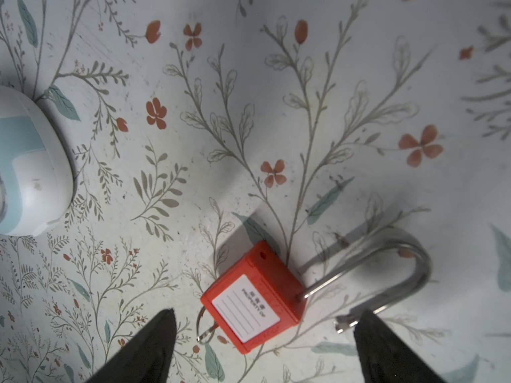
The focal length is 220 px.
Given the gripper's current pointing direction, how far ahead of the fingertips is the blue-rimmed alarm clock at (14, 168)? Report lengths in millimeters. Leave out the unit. 77
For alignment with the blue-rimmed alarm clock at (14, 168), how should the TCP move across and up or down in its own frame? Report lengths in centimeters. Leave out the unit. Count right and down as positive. (-16.1, -3.6)
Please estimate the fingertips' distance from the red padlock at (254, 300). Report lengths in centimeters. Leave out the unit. 1.8
